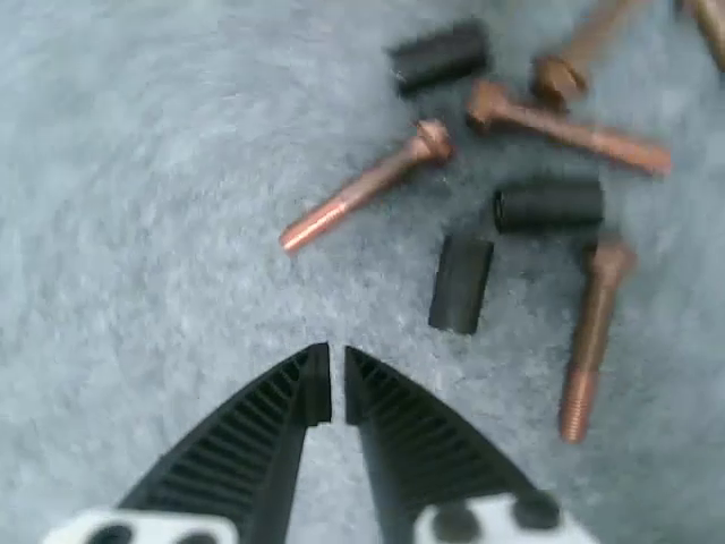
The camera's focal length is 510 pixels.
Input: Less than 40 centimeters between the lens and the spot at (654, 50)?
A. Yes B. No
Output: A. Yes
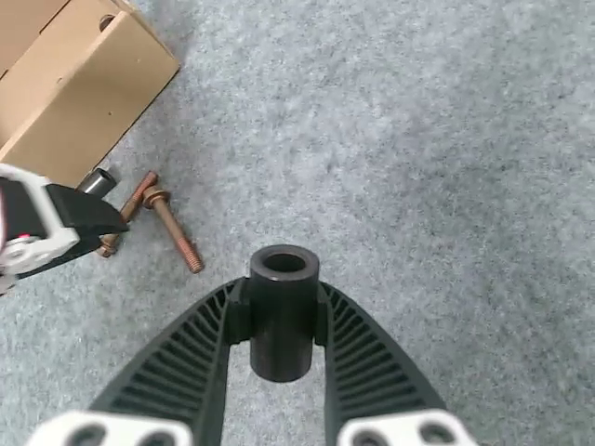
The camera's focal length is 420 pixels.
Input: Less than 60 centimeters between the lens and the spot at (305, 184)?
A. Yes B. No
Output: A. Yes
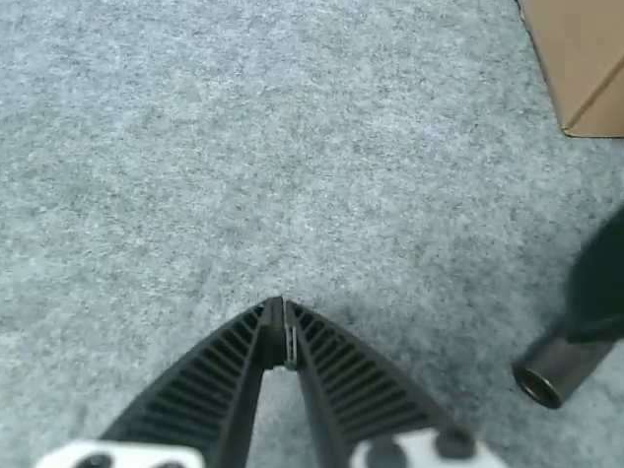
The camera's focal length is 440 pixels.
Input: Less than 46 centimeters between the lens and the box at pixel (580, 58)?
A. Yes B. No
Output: A. Yes
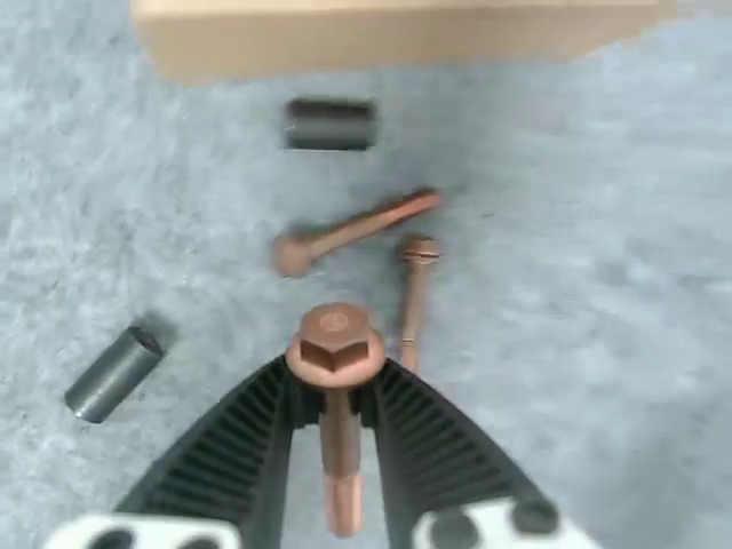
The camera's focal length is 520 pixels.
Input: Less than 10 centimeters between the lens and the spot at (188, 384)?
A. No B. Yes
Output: A. No
